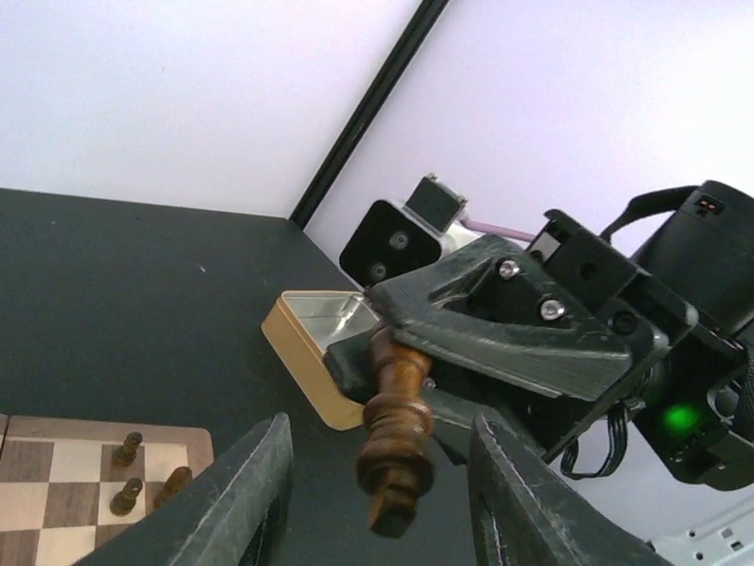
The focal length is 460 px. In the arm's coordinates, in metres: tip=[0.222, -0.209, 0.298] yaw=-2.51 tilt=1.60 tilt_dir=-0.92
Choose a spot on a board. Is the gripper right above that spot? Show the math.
Board: at (61, 480)
Spot straight below the gripper: (382, 446)
Error right in the image ≈ -0.086 m
Error up in the image ≈ 0.150 m, after correcting for the viewing angle (in raw pixels, the point is below the landing spot)
Image right, in the arm's axes = (cos(yaw), sin(yaw)) = (cos(-2.51), sin(-2.51)) = (-0.807, -0.590)
Image up, in the arm's axes = (-sin(yaw), cos(yaw)) = (0.590, -0.807)
Move = error right × image right + error up × image up = -0.086 × (-0.807, -0.590) + 0.150 × (0.590, -0.807) = (0.158, -0.070) m
Goal = tip + move = (0.222, -0.209) + (0.158, -0.070) = (0.380, -0.279) m
Distance to move = √(0.158² + (-0.070)²) = 0.173 m
Lined up (within 0.02 m)? 0.173 ≥ 0.02, so no
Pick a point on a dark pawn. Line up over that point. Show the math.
Dark pawn: at (124, 501)
Spot straight below the gripper: (382, 446)
Error right in the image ≈ -0.045 m
Error up in the image ≈ 0.144 m, after correcting for the viewing angle (in raw pixels, the point is below the landing spot)
Image right, in the arm's axes = (cos(yaw), sin(yaw)) = (cos(-2.51), sin(-2.51)) = (-0.807, -0.590)
Image up, in the arm's axes = (-sin(yaw), cos(yaw)) = (0.590, -0.807)
Move = error right × image right + error up × image up = -0.045 × (-0.807, -0.590) + 0.144 × (0.590, -0.807) = (0.121, -0.090) m
Goal = tip + move = (0.222, -0.209) + (0.121, -0.090) = (0.343, -0.299) m
Distance to move = √(0.121² + (-0.090)²) = 0.151 m
Already lined up (within 0.02 m)? 0.151 ≥ 0.02, so no
